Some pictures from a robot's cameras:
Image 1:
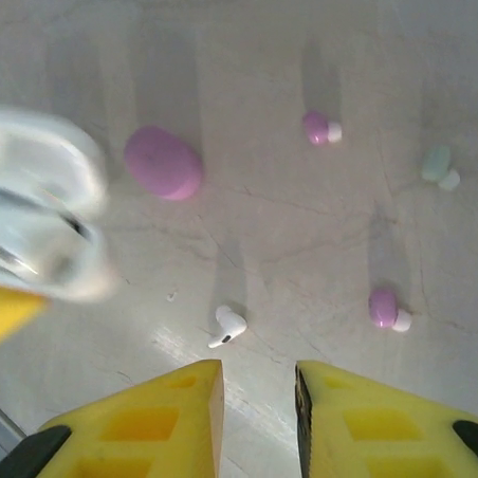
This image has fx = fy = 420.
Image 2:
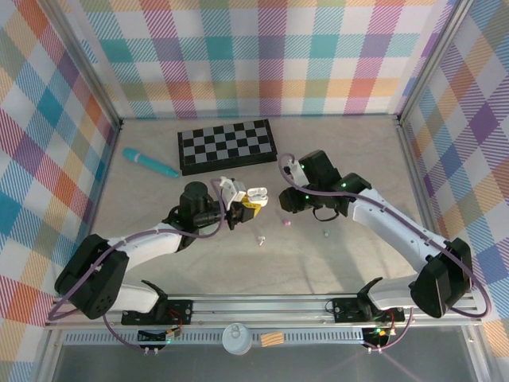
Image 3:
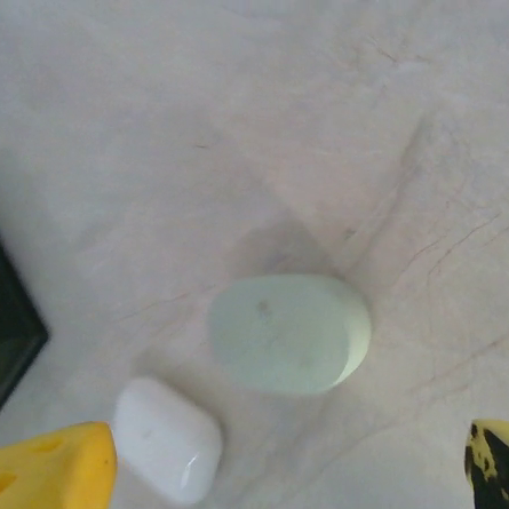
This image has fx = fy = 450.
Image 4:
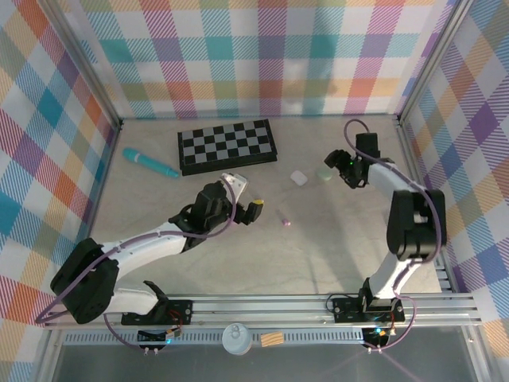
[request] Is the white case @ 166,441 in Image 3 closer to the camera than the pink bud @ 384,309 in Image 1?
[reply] Yes.
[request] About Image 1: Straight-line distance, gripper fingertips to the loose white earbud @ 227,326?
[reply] 19.1 centimeters.
